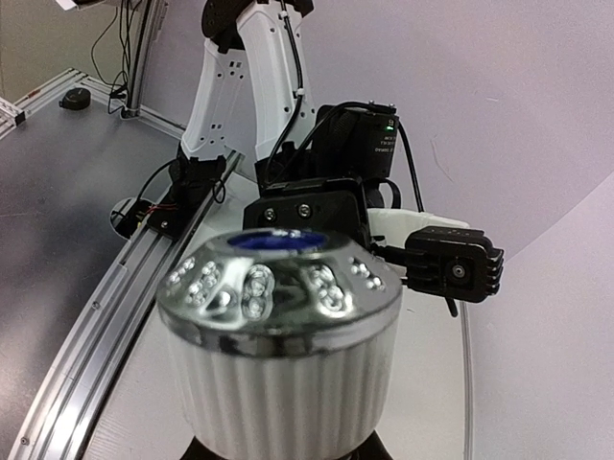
### Which is nearer to the camera, would you say: the point at (252, 227) or the point at (152, 331)?
1) the point at (252, 227)
2) the point at (152, 331)
1

### Range to the point at (318, 90)?
1) 5054 mm
2) 622 mm
3) 1251 mm
4) 2514 mm
2

### Compare the depth of the point at (399, 178) and the point at (402, 213). Which is farther?
1) the point at (399, 178)
2) the point at (402, 213)
1

### So how far away from us is the point at (568, 213) in this picture?
1) 667 mm
2) 1185 mm
3) 376 mm
1

### What distance separates the point at (229, 182) from the camera?
1) 1395 mm
2) 744 mm
3) 397 mm
2

### Give the 3D distance separating the point at (229, 182) and the point at (402, 213).
1) 2652 mm
2) 602 mm
3) 5569 mm
4) 1263 mm
2

